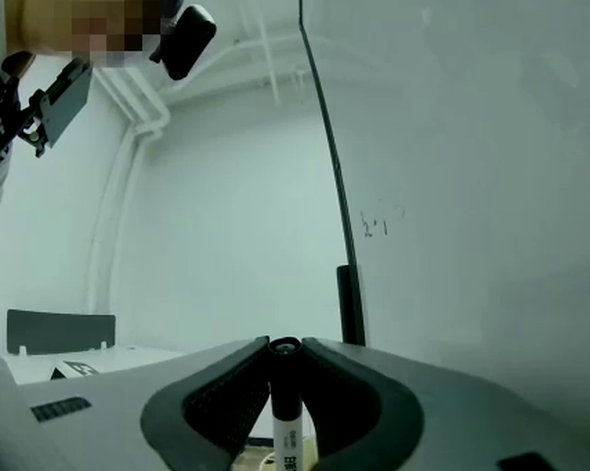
Q1. Can you tell how far point (394, 328) is from the camera?
A. 0.13 m B. 0.25 m C. 0.46 m D. 0.07 m
A1. A.

Q2. Can you tell how far point (297, 102) is from the camera?
A. 8.32 m B. 1.00 m C. 4.11 m D. 2.03 m
A2. D.

Q3. Can you tell how far point (220, 159) is from the camera?
A. 1.87 m B. 0.43 m C. 1.14 m D. 0.70 m
A3. A.

Q4. Can you tell how far point (111, 113) is from the camera?
A. 0.93 m B. 2.24 m C. 1.44 m
A4. C.

Q5. Can you tell how far point (140, 105) is from the camera?
A. 1.55 m B. 4.72 m C. 2.71 m D. 0.89 m
A5. A.

Q6. Can you tell how far point (201, 210) is from the camera?
A. 4.60 m B. 1.74 m C. 2.83 m
A6. B.

Q7. Kindly provide the distance between point (111, 113) and point (394, 328).
A. 2.61 m B. 4.96 m
A7. A.

Q8. What's the length of the vector from point (220, 159) to point (140, 105)?
A. 0.32 m B. 0.47 m C. 0.70 m D. 1.03 m
A8. D.

